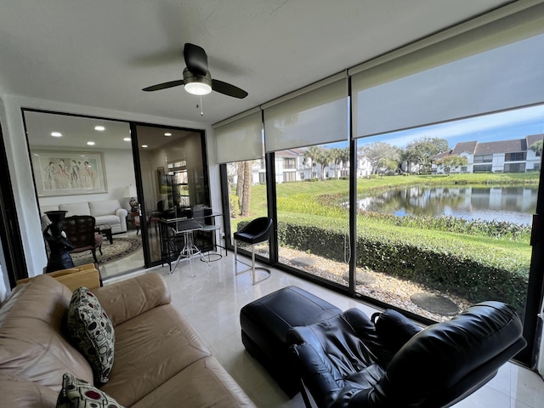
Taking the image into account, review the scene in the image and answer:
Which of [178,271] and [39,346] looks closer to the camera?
[39,346]

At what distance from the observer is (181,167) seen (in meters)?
4.19

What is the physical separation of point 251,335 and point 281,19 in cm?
234

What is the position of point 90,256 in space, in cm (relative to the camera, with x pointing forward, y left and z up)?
(448, 369, -106)

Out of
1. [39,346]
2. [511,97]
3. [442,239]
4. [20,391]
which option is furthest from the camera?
[442,239]

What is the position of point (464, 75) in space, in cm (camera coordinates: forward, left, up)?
(168, -147, 98)

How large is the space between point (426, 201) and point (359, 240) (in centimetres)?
82

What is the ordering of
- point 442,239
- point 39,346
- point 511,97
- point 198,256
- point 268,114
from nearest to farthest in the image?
point 39,346
point 511,97
point 442,239
point 268,114
point 198,256

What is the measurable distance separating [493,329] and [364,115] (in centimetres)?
201

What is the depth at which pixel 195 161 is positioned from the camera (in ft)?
14.1

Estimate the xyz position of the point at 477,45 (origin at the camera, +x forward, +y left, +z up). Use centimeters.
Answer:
(161, -150, 116)

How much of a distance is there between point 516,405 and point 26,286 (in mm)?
3143

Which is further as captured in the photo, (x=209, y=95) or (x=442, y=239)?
(x=209, y=95)

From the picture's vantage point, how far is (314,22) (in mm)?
1580

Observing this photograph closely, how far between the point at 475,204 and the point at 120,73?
3.47 m

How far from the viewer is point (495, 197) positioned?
1748 millimetres

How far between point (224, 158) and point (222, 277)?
7.01 ft

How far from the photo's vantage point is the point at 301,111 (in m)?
2.80

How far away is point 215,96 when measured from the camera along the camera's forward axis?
2.83 meters

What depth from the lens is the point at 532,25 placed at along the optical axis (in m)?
1.42

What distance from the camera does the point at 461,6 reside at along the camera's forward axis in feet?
4.79

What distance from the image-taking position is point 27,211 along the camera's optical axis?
271 centimetres

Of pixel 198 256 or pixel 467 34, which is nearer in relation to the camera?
pixel 467 34
